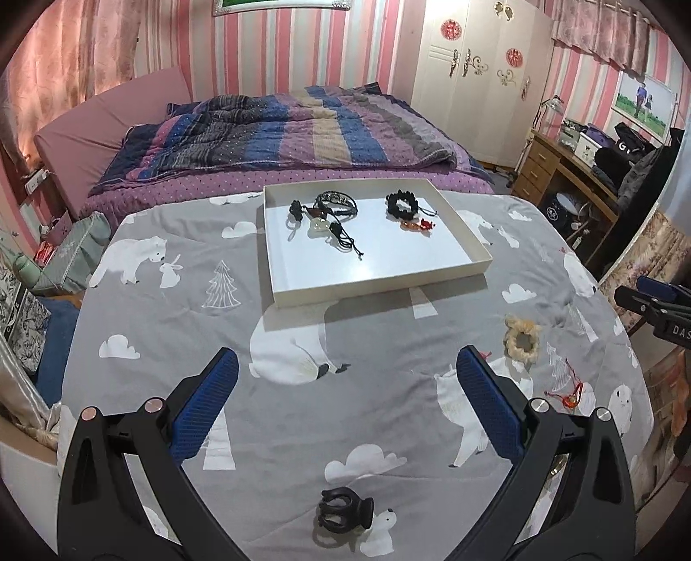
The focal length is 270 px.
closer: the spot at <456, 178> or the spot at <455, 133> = the spot at <456, 178>
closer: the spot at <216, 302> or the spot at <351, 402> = the spot at <351, 402>
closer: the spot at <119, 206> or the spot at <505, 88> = the spot at <119, 206>
